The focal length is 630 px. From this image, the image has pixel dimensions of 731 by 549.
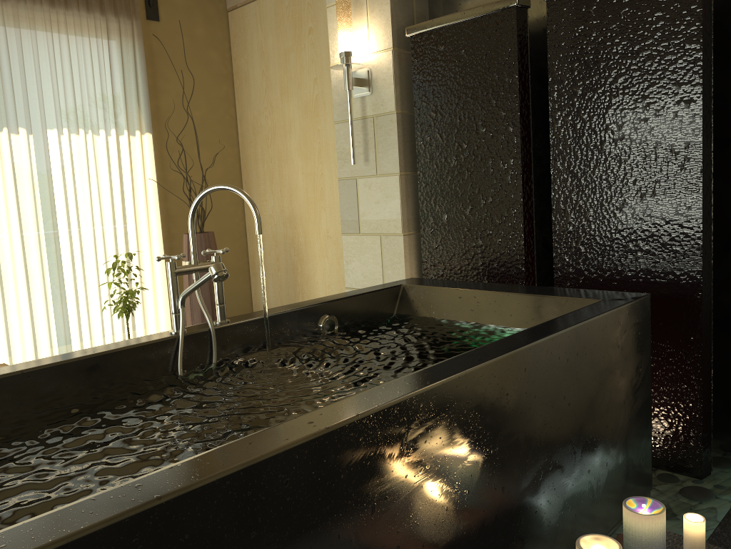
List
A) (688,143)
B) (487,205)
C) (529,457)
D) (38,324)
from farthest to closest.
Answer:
(38,324)
(487,205)
(688,143)
(529,457)

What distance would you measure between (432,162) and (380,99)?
46 centimetres

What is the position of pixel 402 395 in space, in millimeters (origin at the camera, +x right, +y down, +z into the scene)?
(73, 261, 1263)

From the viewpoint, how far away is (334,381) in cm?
176

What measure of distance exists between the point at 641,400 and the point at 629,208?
750 millimetres

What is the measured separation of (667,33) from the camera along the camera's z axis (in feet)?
7.46

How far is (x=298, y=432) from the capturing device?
3.61 ft

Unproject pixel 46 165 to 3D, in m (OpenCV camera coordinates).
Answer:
(-1.88, -0.58, 3.73)

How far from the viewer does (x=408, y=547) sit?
1.28 metres

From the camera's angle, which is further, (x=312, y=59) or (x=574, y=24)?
(x=312, y=59)

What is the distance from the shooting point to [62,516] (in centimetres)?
85

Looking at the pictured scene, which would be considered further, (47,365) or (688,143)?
(688,143)

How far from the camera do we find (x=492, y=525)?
1506mm

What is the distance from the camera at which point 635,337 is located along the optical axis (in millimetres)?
2081

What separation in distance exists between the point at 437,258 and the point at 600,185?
0.89m

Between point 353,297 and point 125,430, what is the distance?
1.17m

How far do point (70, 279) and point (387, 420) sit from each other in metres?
3.22

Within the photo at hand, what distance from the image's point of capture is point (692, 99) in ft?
7.36

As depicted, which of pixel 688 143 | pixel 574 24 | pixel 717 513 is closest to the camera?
pixel 717 513

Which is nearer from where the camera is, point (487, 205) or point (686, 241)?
point (686, 241)

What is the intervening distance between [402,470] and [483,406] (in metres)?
0.29

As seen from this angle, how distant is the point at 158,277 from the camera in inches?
168

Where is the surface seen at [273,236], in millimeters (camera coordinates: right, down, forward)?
(-667, -201, 4564)
